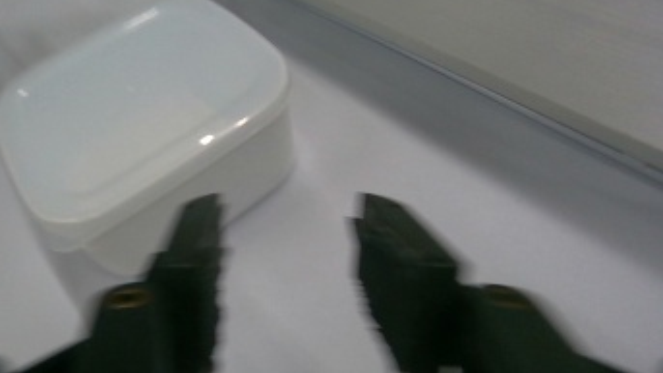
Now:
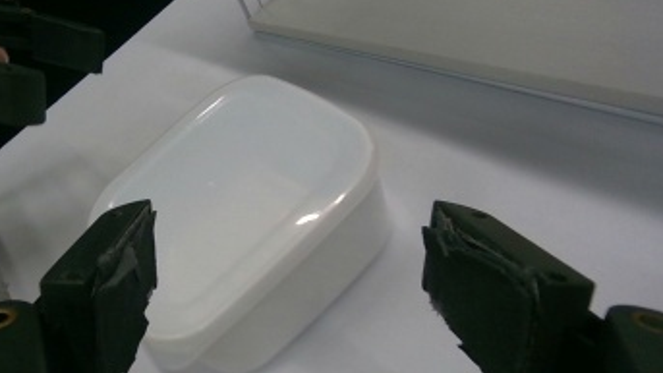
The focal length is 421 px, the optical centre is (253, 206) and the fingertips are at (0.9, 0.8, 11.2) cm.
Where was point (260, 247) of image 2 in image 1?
[161, 154]
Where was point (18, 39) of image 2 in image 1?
out of view
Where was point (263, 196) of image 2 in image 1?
[174, 109]
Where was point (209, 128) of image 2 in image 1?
[139, 37]
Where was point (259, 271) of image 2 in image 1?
[156, 175]
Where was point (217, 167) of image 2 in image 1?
[138, 75]
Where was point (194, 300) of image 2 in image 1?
[91, 191]
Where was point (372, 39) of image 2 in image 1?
out of view
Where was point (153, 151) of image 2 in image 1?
[77, 47]
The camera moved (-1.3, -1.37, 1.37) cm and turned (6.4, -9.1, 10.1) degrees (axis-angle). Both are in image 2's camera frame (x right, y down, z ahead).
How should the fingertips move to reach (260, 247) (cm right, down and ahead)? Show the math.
Same point in image 1: (161, 154)
Lens distortion: small
Without the rotation = (161, 154) rotated by (-6.4, 9.1, -10.1) degrees = (226, 212)
Parallax in y = 212 − 247 = -35 px
Pixels from centre = 212 − 206 = 6 px
Depth = (focal length × move down − pixels from centre × move ahead) / parallax = (421 × (-1.37) − 6 × 1.37) / (-35) = (-576.77 − 8.22) / (-35) = -584.99 / (-35) = 16.7 cm
Right of the camera = (x − centre x) × depth / focal length = (260 − 253) × 16.7 / 421 = 0.3 cm
Down from the camera = (y − centre y) × depth / focal length = (247 − 206) × 16.7 / 421 = 1.6 cm
Offset = (right, down, depth) − fingertips = (0.3, 1.6, 16.7) − (0.9, 0.8, 11.2) = (-0.6, 0.8, 5.5) cm
Between the fingers? no
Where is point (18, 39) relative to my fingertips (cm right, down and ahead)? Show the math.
Same point in image 1: out of view, so can't triangulate
Depth ≈ 21.9 cm
Right of the camera ≈ -12.4 cm
Down from the camera ≈ -8.8 cm
Offset = (right, down, depth) − fingertips = (-12.4, -8.8, 21.9) − (0.9, 0.8, 11.2) = (-13.3, -9.6, 10.7) cm
Between the fingers? no
